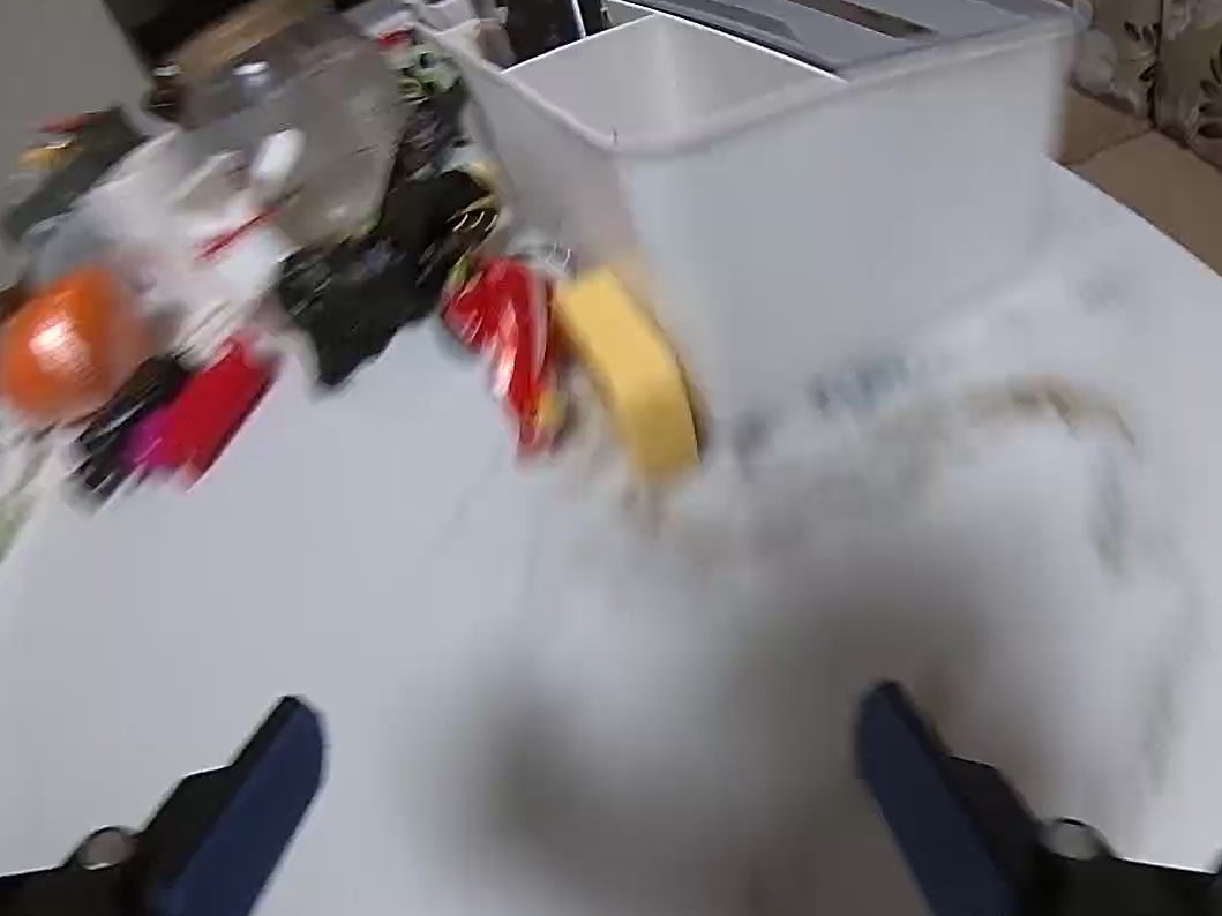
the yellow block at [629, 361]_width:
0.02 metres
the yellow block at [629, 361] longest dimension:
0.06 metres
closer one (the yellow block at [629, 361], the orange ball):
The yellow block
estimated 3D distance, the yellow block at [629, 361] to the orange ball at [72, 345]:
0.32 metres
